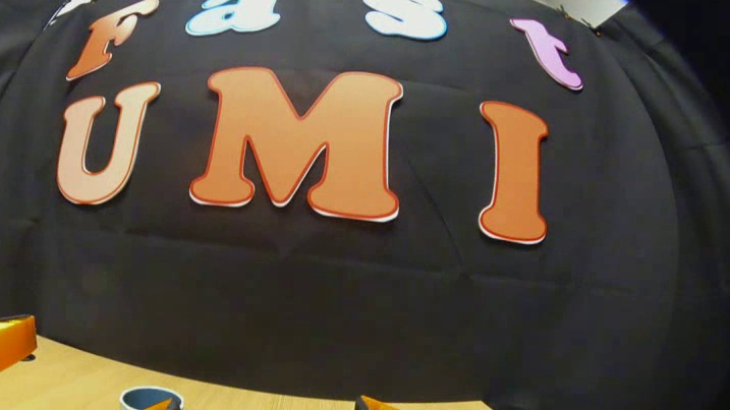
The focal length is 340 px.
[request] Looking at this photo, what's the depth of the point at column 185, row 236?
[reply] Approximately 18.6 in
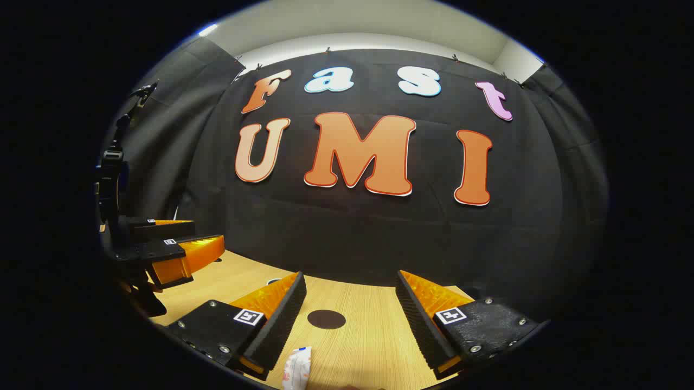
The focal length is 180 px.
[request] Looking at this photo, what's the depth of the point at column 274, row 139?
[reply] Approximately 23.0 in
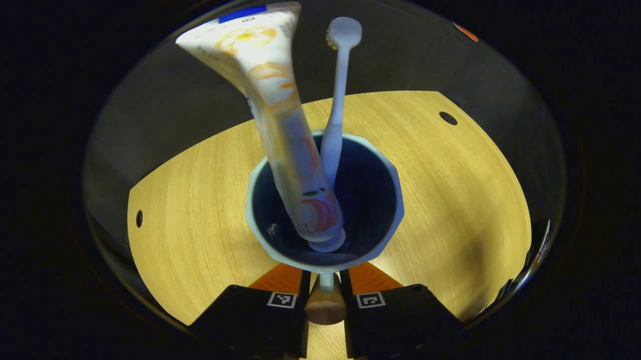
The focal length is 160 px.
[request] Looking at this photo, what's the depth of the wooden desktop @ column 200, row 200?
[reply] Approximately 10.0 in
